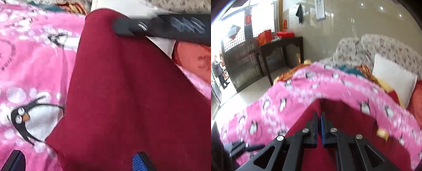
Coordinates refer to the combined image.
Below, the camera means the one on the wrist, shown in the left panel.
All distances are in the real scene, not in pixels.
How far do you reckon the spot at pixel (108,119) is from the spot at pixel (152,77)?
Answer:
6.1 centimetres
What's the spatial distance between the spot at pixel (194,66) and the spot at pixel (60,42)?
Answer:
72.7 centimetres
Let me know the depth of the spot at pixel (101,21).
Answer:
19.4 centimetres
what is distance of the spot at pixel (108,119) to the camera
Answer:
14.6 centimetres
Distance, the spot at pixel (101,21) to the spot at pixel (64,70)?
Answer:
6.4 centimetres
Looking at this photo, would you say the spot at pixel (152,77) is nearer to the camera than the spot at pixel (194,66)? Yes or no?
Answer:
yes
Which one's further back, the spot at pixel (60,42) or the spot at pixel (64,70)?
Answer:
the spot at pixel (60,42)
